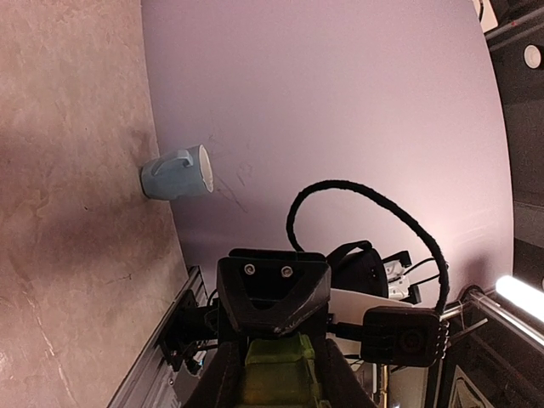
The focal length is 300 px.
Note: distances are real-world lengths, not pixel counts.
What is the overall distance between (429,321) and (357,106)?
60.7 centimetres

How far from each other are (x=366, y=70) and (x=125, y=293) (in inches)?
26.71

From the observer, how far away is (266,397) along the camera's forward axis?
0.072 meters

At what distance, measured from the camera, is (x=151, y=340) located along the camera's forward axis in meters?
0.379

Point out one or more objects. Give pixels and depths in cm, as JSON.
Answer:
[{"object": "strip", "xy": [276, 365], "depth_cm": 8.7}]

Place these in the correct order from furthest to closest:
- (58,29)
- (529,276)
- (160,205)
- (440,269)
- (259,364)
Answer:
(529,276) → (160,205) → (58,29) → (440,269) → (259,364)

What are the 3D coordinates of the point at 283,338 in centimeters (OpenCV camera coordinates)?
(0.4, 5.0, 10.6)

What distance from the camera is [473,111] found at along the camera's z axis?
0.670 m

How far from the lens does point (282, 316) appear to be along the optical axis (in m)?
0.113

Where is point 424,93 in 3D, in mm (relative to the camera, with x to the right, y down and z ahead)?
(384, -283, 661)

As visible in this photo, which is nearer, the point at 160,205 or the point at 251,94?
the point at 160,205

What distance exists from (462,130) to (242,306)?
0.796 meters

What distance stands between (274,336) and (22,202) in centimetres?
24.1

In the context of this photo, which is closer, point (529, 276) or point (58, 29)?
point (58, 29)

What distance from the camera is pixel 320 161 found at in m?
0.682

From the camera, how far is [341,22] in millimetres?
636

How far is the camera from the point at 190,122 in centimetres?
66.3

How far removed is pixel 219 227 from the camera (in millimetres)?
698
